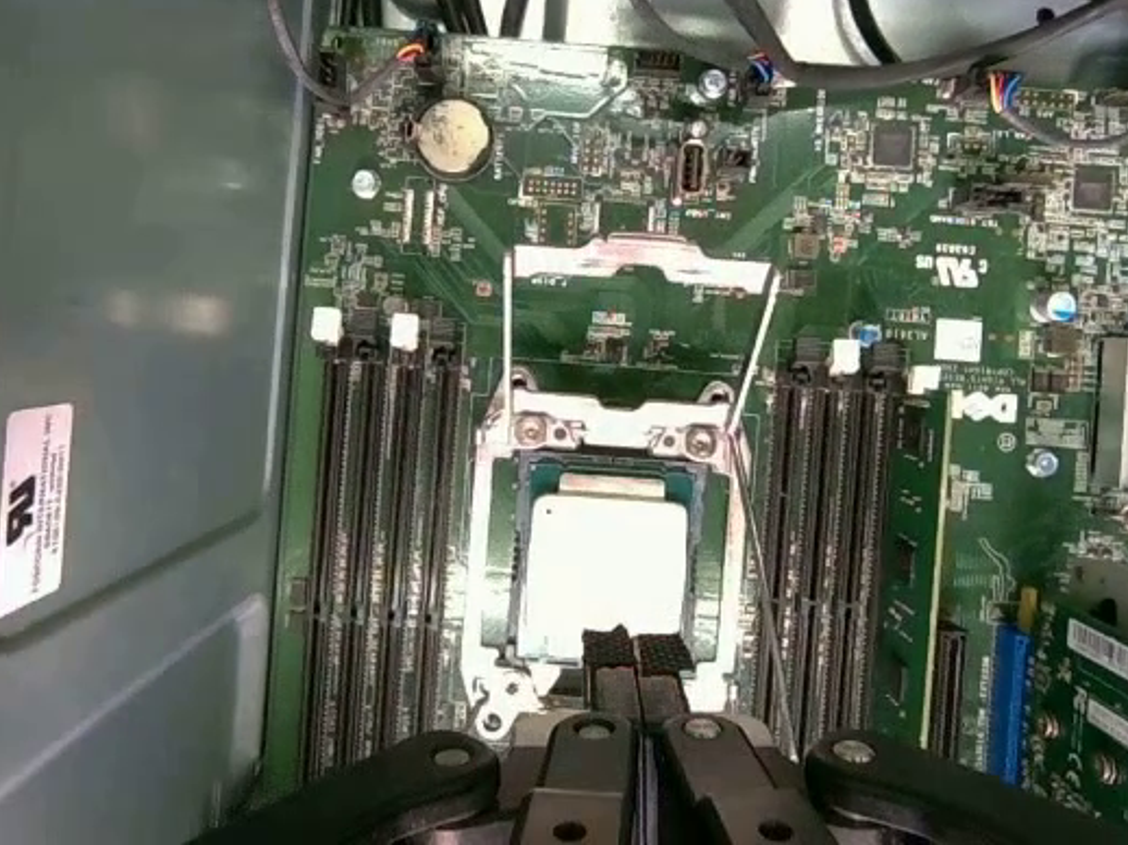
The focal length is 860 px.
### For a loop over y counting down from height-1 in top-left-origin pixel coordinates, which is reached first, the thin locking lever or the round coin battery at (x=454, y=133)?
the thin locking lever

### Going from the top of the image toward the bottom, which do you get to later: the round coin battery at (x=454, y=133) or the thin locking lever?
the thin locking lever

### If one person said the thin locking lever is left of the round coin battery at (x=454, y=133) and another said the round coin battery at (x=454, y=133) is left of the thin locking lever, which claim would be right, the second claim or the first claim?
the second claim

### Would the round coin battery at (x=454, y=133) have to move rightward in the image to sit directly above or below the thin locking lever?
yes

